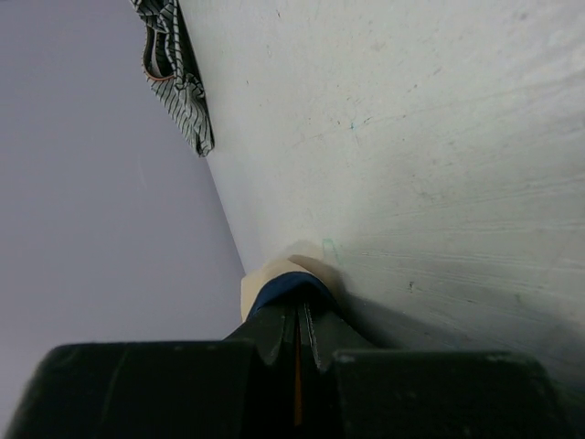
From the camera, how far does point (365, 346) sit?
8.5 centimetres

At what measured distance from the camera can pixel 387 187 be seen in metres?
0.07

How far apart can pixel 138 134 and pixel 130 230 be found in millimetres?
172

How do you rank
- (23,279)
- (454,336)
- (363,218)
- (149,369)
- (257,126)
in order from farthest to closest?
(23,279)
(257,126)
(363,218)
(454,336)
(149,369)

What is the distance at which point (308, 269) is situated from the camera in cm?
15.0

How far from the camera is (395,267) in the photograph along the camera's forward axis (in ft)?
0.24

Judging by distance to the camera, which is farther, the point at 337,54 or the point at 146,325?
the point at 146,325

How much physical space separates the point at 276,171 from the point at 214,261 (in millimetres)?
541

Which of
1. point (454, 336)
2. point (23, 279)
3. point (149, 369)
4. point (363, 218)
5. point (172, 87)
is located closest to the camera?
point (149, 369)

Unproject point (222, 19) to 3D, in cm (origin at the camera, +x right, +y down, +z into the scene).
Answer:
(-3.3, -8.9, 15.4)

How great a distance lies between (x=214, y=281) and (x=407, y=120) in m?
0.64

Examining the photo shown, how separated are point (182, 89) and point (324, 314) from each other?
0.26 metres

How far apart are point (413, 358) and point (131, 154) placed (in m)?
0.69

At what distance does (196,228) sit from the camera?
65.6cm

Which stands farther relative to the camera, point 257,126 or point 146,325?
point 146,325

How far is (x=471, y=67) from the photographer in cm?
4.0

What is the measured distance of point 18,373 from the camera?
23.00 inches

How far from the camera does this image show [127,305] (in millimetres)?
625

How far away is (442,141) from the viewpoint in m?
0.05

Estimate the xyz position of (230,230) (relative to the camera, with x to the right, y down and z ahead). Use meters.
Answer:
(-0.126, 0.009, 0.656)

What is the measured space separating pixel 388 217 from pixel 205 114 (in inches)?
12.08

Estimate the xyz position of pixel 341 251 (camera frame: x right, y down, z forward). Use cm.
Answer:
(1.2, 0.7, 10.4)

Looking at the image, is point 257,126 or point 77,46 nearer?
point 257,126
